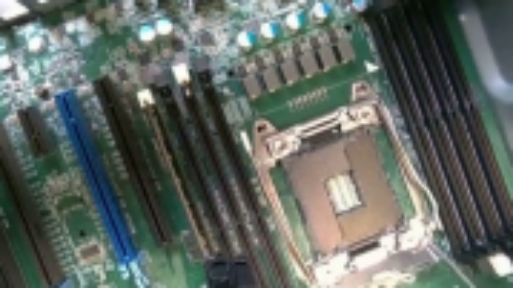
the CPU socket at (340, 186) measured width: 0.077m
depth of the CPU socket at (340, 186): 0.216m
